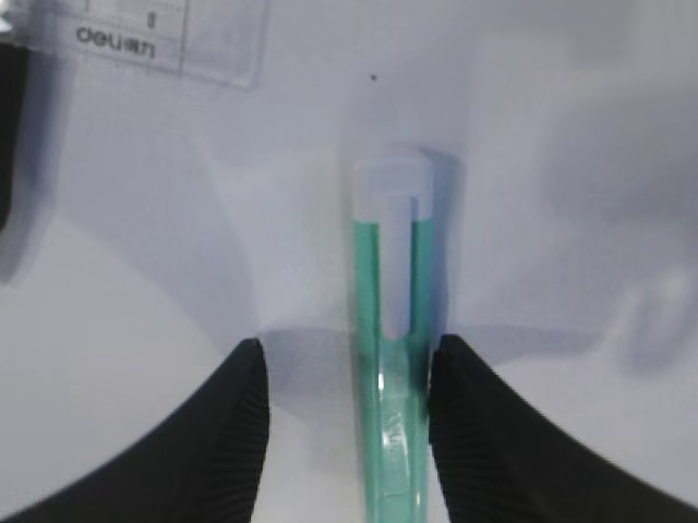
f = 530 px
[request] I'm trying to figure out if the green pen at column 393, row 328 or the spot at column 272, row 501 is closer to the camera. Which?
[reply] green pen at column 393, row 328
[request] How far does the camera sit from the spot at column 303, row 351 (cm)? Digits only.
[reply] 12.5
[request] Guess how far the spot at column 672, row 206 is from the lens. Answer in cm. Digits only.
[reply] 11.3
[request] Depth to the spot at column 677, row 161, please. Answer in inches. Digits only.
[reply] 4.3
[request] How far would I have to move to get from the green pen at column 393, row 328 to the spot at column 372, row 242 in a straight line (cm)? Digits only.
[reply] 1.9
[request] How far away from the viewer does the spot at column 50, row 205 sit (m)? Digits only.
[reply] 0.111
